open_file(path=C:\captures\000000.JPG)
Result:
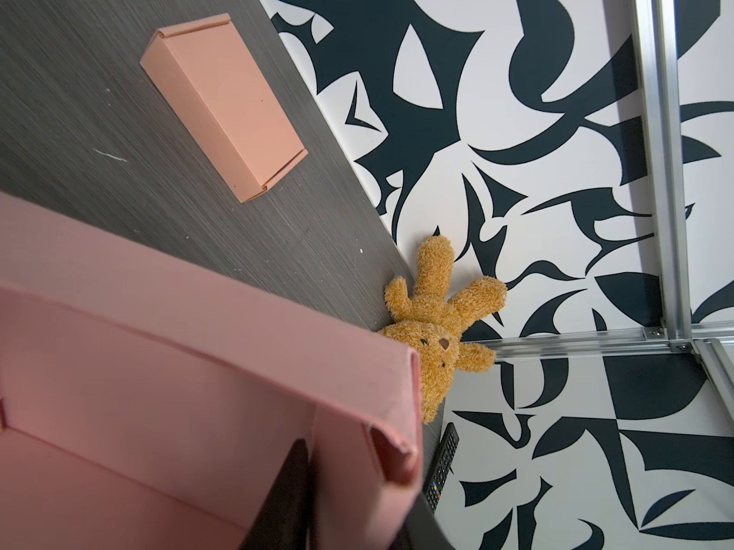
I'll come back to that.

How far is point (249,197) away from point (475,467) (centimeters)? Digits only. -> 65
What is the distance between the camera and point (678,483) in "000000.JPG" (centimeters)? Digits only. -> 50
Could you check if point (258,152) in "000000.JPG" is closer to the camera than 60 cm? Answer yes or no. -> Yes
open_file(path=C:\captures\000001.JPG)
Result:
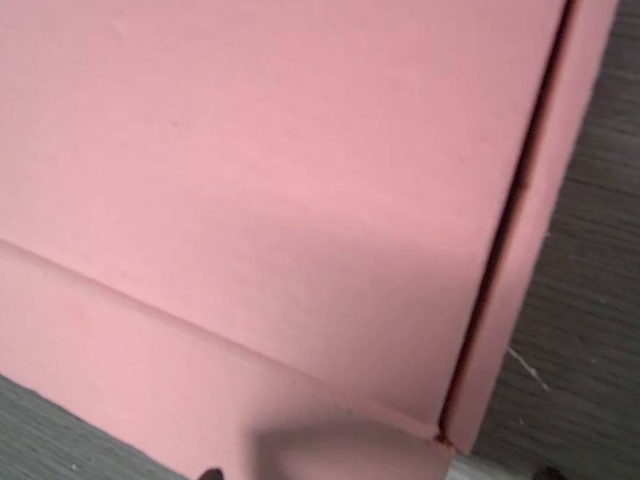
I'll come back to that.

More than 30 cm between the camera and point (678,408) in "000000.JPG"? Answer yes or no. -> Yes
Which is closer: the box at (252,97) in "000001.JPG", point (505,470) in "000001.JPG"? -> box at (252,97) in "000001.JPG"
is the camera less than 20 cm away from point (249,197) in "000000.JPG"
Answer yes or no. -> No
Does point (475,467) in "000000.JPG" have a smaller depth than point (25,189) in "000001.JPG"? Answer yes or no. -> No
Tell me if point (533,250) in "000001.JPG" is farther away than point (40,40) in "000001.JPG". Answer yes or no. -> No
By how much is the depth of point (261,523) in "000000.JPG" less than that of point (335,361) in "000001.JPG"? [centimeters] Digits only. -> 3
